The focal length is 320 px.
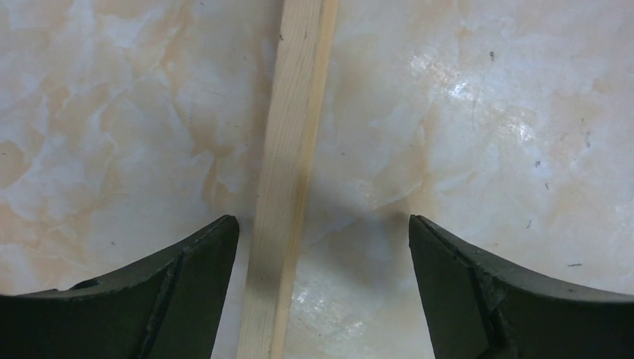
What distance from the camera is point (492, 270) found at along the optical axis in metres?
0.083

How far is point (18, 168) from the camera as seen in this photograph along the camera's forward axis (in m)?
0.150

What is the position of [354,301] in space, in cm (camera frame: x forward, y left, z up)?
(16.2, -1.6, -6.1)

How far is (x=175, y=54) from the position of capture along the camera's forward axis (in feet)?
0.466

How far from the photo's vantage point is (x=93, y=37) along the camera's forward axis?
0.141m

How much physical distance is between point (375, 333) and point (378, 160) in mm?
89

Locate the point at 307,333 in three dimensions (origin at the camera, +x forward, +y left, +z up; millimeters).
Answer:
(165, 8, -79)

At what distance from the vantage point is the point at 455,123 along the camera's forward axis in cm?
14.7

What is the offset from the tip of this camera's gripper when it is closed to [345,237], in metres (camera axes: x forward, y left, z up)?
(0.007, -0.011, -0.009)

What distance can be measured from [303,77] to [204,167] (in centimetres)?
6.4

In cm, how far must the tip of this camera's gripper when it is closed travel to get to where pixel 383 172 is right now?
3.6

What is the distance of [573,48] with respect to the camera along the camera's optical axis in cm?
14.1

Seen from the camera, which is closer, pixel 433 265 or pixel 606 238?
pixel 433 265

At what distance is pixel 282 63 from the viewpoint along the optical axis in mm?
125

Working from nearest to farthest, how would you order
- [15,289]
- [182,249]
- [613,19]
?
[182,249] < [613,19] < [15,289]

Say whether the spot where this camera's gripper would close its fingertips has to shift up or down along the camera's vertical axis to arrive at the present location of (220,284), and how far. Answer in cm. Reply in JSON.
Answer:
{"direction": "down", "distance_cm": 2.1}

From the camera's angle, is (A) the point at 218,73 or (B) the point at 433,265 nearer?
(B) the point at 433,265

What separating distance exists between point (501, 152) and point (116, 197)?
18.3cm

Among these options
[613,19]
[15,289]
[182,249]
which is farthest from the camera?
[15,289]

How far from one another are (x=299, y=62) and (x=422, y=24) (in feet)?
0.194

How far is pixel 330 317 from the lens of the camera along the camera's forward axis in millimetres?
163

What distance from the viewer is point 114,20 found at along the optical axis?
140 millimetres

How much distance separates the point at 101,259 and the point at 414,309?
0.519ft

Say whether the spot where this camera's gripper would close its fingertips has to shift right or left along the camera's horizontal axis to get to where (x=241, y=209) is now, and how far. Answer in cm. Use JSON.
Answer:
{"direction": "left", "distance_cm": 3.8}

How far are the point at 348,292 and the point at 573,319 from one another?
11.7 centimetres

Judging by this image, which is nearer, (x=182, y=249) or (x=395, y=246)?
(x=182, y=249)

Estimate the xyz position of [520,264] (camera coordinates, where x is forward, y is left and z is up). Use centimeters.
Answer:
(15.9, -9.8, -4.2)
